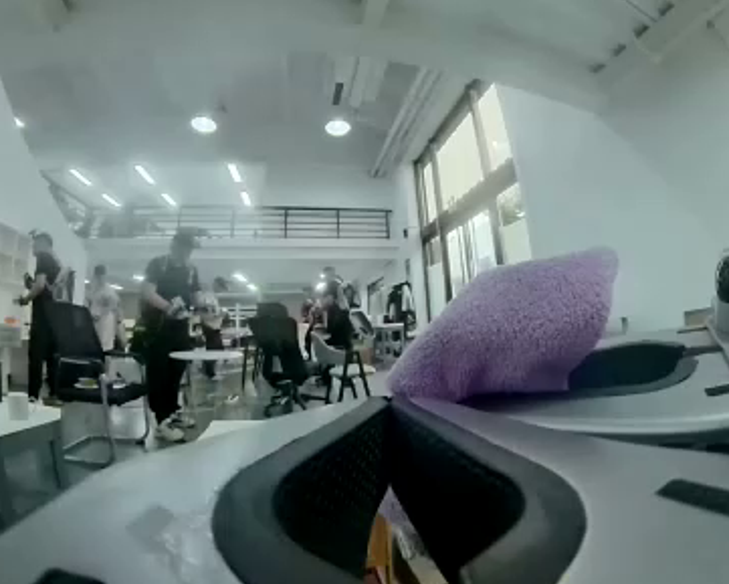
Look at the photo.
| sensor-to-point at (164,201) distance (meters) | 5.5 |
| the point at (316,75) depth (meters) | 4.0 |
| viewer distance to the point at (170,142) (meters) | 5.1 |
